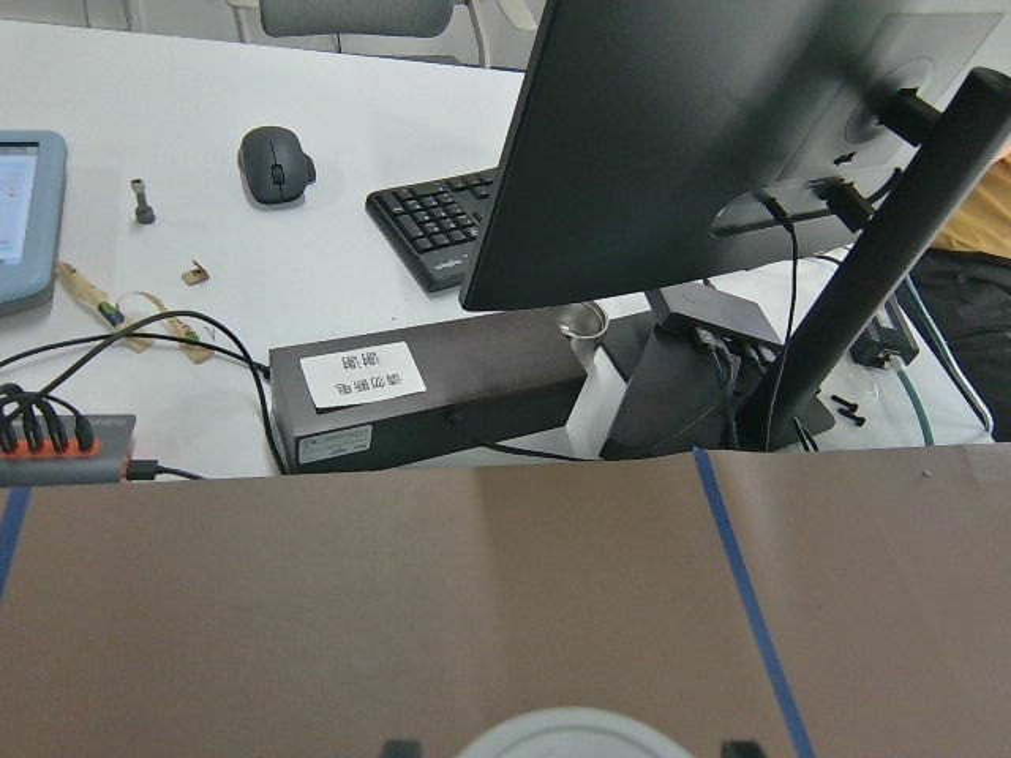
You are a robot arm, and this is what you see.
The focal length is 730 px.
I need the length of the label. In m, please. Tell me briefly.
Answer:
close to 0.080 m
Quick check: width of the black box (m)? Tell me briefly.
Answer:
0.101 m, roughly.
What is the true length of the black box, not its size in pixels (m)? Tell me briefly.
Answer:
Roughly 0.231 m at its longest.
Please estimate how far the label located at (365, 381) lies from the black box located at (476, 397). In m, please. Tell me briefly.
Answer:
Straight line: 0.080 m.
